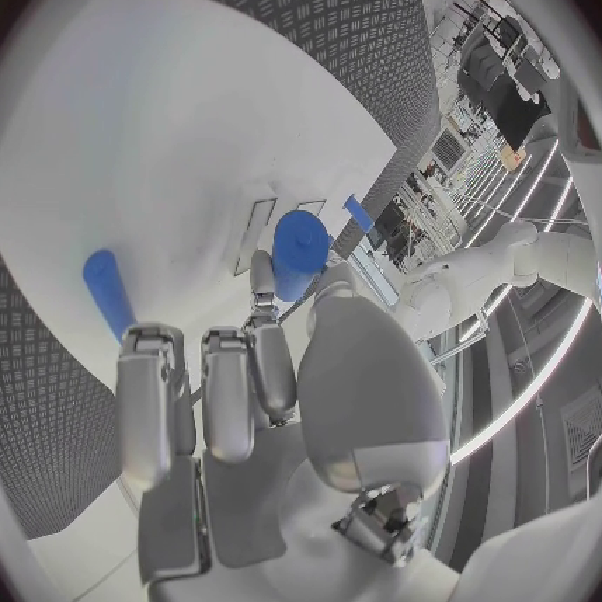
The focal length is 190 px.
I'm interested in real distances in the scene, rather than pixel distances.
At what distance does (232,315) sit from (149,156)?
0.173 meters

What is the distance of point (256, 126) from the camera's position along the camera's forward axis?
0.253 feet

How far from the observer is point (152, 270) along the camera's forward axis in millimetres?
82

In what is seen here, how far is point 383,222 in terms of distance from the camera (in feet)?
5.455

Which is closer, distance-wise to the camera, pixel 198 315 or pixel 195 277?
pixel 195 277

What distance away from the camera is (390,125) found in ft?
0.609

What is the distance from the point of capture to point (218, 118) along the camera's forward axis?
0.198 feet

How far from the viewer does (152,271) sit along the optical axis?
8.3 centimetres

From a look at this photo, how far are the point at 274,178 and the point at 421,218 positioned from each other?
1.346 m

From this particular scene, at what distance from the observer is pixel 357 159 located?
180mm

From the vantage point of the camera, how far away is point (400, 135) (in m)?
0.230

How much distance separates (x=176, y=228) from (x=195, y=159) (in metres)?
0.030

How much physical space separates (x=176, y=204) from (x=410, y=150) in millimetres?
444

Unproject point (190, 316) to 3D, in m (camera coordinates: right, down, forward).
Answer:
(-0.092, 0.010, 0.141)

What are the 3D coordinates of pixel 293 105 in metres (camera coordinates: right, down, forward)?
(-0.003, -0.084, 0.082)

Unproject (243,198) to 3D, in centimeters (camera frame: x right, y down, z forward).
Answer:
(-3.3, -4.7, 10.0)

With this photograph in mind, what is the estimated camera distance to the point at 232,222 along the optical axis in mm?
113

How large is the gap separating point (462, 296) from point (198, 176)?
40.1 cm

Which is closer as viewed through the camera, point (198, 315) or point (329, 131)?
point (329, 131)

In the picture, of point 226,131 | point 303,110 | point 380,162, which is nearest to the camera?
point 226,131

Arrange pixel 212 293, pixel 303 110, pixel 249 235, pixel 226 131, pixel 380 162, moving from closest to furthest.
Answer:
pixel 226 131
pixel 303 110
pixel 249 235
pixel 212 293
pixel 380 162

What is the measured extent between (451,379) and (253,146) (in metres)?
3.152

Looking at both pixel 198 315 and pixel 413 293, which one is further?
pixel 413 293
